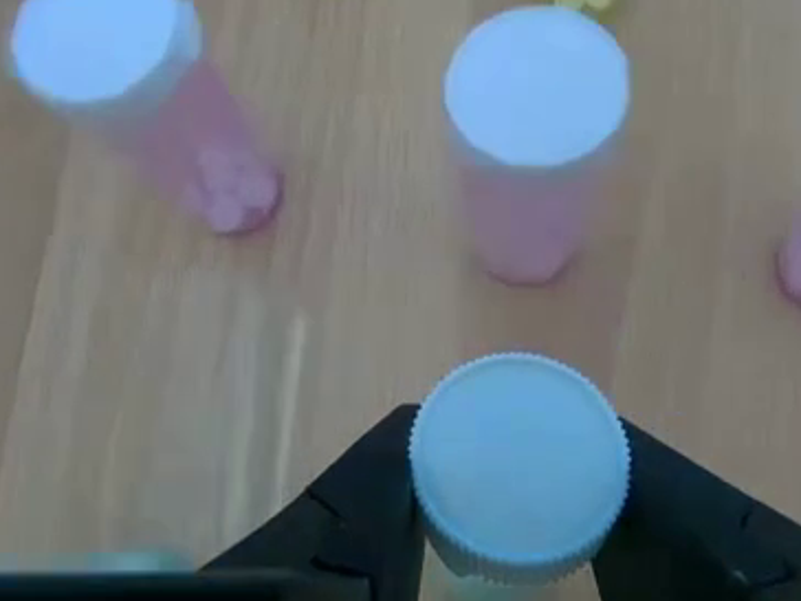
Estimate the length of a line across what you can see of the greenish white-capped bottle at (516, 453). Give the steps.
Real size ≈ 2.8 cm
Endpoints: (486, 358), (556, 581)
Size in the image = √((556 - 486)² + (581 - 358)²) = 234 px
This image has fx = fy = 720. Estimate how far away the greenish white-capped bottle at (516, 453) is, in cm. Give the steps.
Depth = focal length × real size / size in the image = 720 × 2.8 / 234 = 8.6 cm
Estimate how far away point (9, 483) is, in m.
0.201
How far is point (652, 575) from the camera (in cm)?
7.6
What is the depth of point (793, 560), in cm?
6.1
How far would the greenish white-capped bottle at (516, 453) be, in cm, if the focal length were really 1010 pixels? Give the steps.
Depth = focal length × real size / size in the image = 1010 × 2.8 / 234 = 12.1 cm
